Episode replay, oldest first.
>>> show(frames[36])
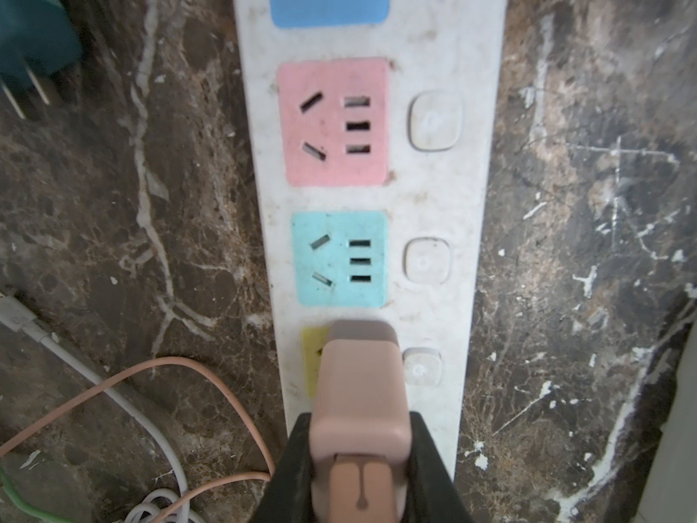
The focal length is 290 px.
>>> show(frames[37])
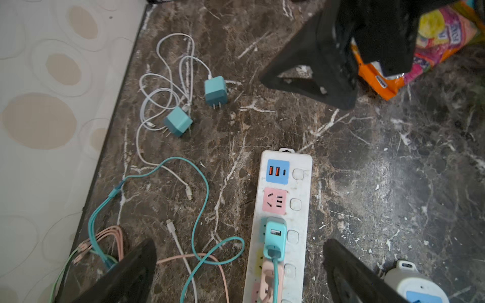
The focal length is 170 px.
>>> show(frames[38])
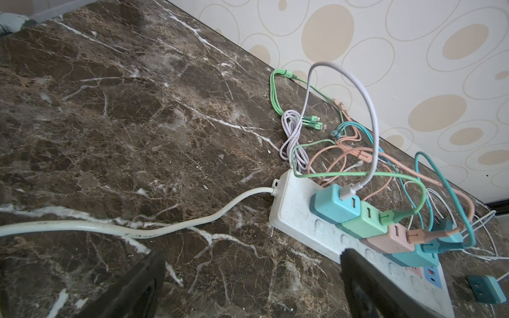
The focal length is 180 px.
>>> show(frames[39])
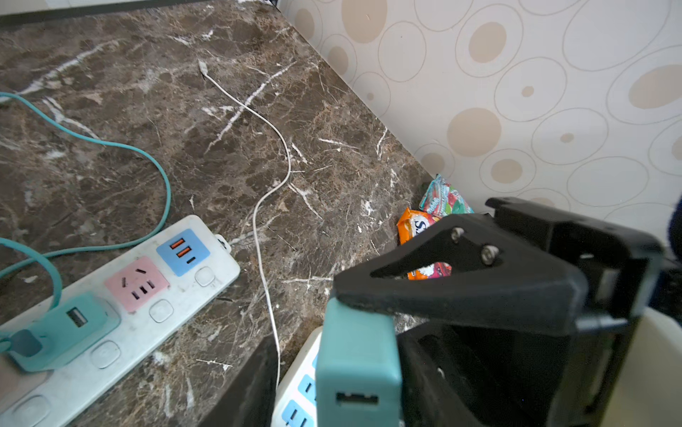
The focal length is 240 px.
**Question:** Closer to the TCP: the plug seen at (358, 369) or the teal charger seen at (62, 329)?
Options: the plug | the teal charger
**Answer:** the plug

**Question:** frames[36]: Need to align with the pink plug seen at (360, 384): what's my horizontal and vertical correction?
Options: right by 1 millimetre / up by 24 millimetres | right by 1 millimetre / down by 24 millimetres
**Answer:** right by 1 millimetre / up by 24 millimetres

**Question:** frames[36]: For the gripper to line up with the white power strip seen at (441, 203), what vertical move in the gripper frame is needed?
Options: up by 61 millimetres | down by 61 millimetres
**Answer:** up by 61 millimetres

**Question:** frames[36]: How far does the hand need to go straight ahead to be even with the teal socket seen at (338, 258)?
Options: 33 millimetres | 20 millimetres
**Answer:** 33 millimetres

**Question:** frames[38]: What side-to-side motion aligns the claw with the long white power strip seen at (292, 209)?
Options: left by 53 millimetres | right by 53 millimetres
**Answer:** right by 53 millimetres

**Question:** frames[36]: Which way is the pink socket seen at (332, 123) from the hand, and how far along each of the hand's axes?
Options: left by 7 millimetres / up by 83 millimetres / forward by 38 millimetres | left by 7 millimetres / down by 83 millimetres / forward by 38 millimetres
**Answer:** left by 7 millimetres / up by 83 millimetres / forward by 38 millimetres

